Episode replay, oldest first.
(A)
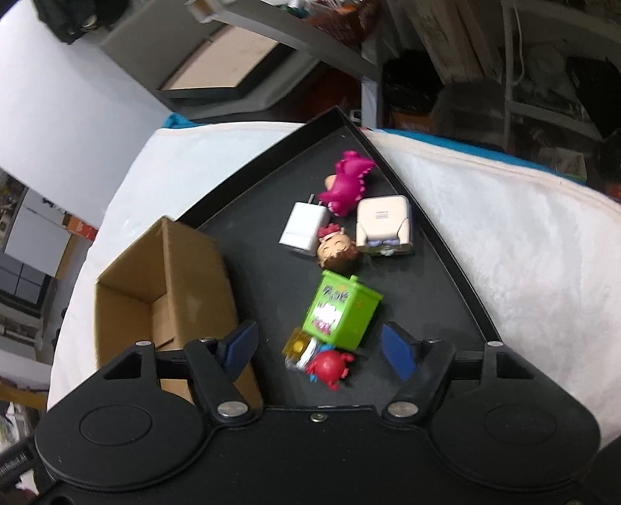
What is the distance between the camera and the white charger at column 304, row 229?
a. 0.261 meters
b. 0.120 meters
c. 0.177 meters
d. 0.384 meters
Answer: a. 0.261 meters
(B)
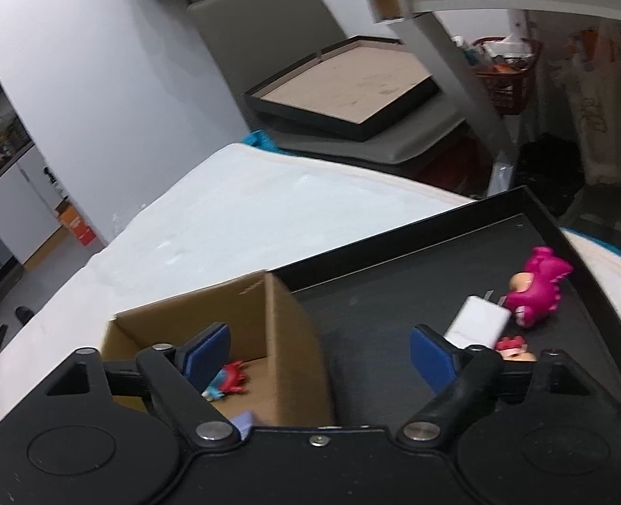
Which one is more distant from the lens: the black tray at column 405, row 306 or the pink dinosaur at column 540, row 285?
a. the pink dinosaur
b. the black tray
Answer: b. the black tray
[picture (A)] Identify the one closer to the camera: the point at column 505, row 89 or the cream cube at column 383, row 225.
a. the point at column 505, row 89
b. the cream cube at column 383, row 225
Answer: b. the cream cube at column 383, row 225
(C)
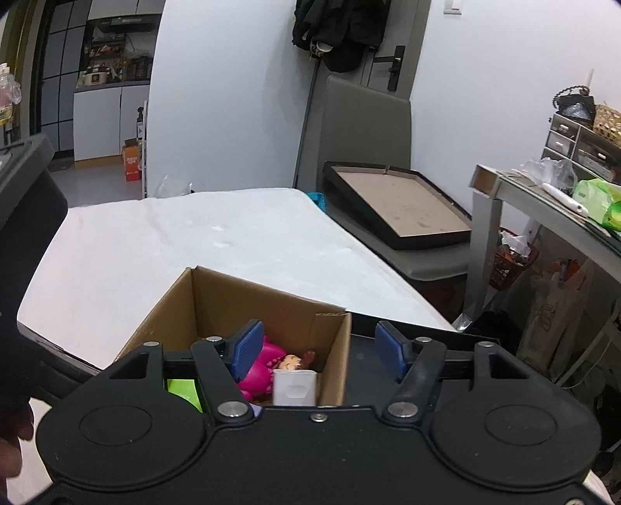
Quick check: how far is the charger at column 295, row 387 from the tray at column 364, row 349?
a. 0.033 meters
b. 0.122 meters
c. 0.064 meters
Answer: b. 0.122 meters
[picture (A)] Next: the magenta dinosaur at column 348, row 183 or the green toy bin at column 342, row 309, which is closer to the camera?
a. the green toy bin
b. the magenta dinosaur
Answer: a. the green toy bin
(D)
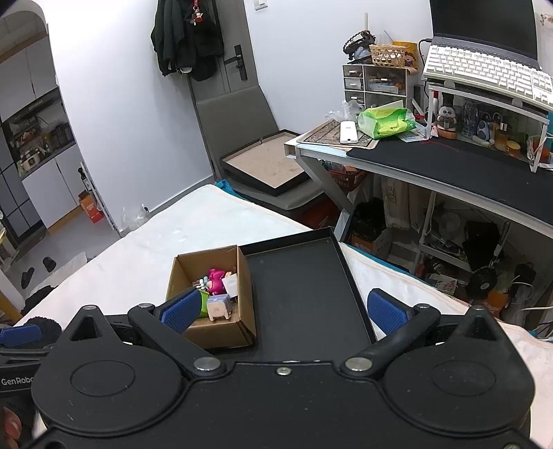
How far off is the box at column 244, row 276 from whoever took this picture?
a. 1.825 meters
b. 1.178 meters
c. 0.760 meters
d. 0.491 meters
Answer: d. 0.491 meters
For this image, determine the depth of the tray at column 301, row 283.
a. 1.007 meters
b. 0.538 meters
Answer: b. 0.538 meters
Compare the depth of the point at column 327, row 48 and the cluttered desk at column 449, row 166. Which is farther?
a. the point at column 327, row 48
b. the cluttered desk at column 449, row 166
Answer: a. the point at column 327, row 48
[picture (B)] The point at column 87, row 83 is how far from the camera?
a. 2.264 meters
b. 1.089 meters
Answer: b. 1.089 meters
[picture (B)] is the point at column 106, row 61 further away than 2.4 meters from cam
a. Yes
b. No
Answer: b. No
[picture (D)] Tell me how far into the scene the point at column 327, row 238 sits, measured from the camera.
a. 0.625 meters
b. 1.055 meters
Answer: a. 0.625 meters
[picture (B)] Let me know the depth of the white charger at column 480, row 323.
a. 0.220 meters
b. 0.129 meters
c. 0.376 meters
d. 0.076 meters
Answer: a. 0.220 meters
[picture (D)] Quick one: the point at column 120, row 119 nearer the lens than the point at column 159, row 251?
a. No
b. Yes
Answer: a. No
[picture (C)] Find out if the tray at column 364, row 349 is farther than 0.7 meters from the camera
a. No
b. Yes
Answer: a. No
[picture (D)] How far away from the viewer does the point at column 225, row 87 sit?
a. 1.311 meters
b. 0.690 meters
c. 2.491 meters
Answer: a. 1.311 meters
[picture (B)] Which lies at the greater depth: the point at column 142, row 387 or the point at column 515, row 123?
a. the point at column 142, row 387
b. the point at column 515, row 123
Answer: b. the point at column 515, row 123
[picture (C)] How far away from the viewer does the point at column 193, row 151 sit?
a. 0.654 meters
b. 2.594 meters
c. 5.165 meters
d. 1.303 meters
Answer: d. 1.303 meters
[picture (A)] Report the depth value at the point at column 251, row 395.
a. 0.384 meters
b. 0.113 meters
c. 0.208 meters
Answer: c. 0.208 meters
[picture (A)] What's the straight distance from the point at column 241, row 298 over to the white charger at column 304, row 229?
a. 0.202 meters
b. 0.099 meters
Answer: b. 0.099 meters
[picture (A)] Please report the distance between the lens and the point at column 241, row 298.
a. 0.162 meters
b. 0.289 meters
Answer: b. 0.289 meters
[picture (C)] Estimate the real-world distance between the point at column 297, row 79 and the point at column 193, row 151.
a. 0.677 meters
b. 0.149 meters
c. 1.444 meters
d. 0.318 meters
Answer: a. 0.677 meters
